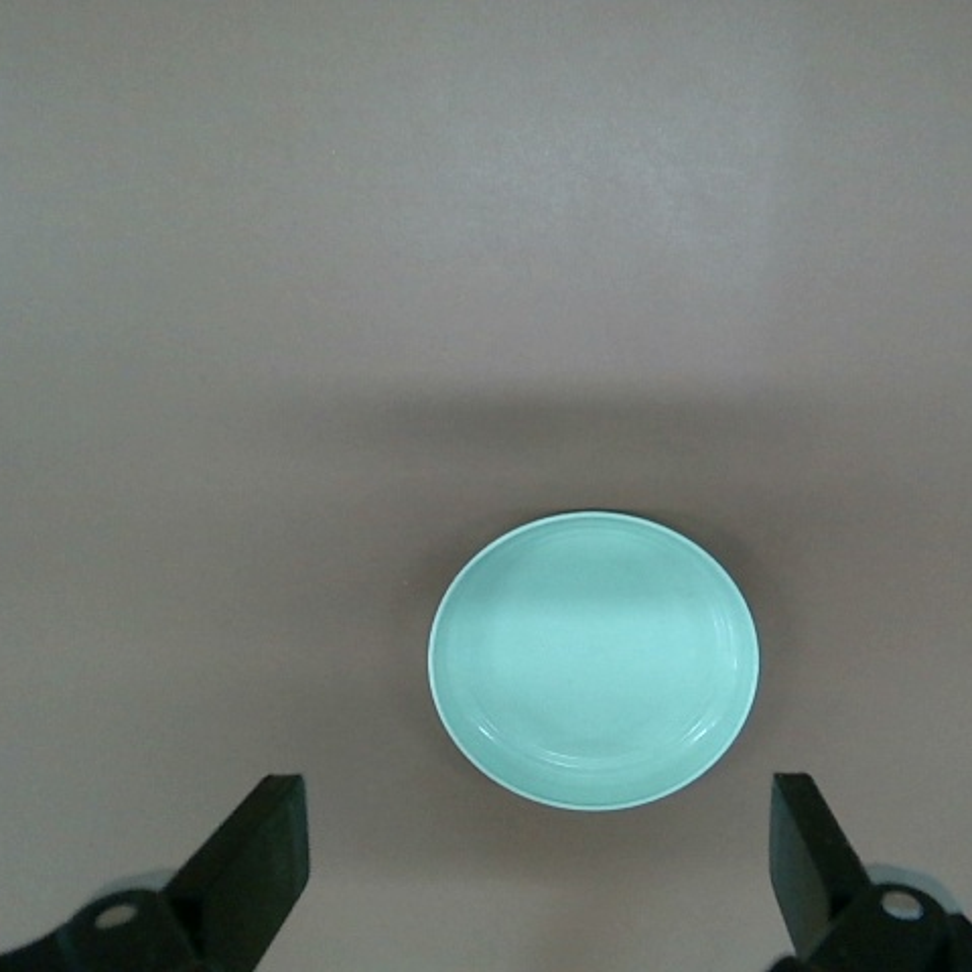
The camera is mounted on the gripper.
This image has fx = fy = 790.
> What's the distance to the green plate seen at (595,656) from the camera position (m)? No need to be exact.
~0.49 m.
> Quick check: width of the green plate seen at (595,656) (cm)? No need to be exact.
~20 cm.
